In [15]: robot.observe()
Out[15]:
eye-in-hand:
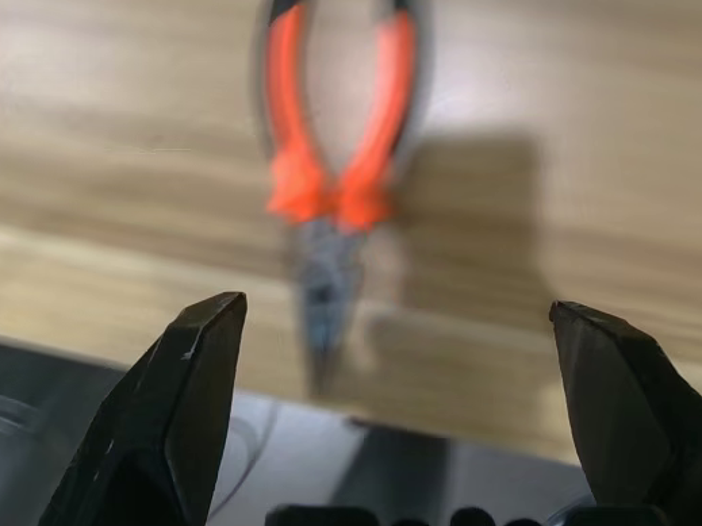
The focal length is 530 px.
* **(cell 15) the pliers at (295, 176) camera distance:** 21 cm
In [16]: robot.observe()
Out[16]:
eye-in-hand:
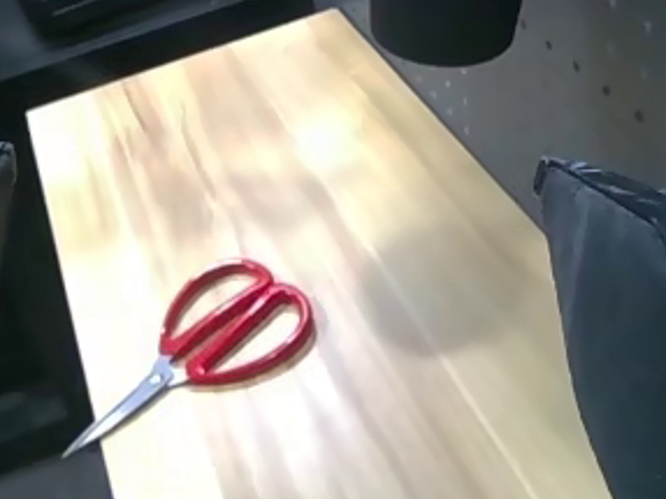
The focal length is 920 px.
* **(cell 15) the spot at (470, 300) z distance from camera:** 21 cm
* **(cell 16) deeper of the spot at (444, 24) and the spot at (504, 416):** The spot at (504, 416)
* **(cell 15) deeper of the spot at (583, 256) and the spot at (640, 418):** The spot at (583, 256)
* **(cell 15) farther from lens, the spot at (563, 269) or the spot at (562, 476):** The spot at (562, 476)
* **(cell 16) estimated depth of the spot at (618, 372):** 11 cm
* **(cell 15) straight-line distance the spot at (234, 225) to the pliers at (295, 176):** 4 cm
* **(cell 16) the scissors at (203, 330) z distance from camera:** 55 cm
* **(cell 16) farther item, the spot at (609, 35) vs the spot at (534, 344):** The spot at (534, 344)
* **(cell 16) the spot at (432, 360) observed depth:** 52 cm
